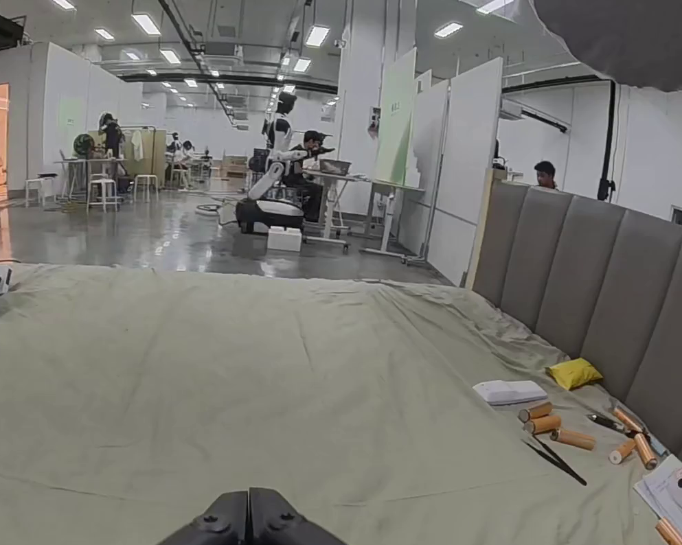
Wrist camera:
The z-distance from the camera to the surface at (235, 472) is 0.356 m.
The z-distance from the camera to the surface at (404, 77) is 3.745 m.
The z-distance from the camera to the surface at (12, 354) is 0.450 m.
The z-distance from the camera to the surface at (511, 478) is 0.416 m.
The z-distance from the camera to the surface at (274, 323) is 0.746 m.
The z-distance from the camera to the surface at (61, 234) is 3.279 m.
